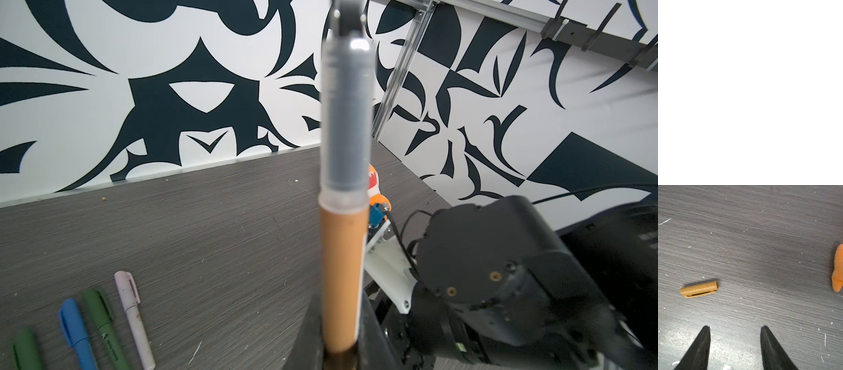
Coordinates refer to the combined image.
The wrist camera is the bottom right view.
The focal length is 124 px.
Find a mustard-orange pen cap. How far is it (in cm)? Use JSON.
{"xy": [698, 289], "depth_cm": 19.2}
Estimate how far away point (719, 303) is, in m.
0.198
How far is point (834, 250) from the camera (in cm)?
20.1
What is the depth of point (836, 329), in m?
0.188
